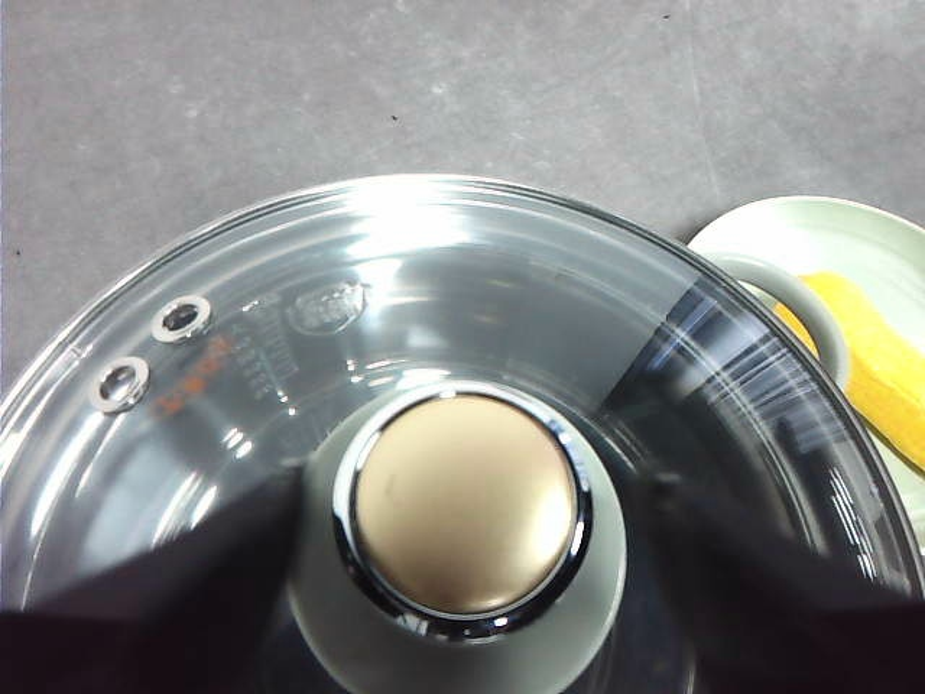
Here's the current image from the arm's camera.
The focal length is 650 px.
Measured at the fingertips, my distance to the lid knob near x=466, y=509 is 18 millimeters.
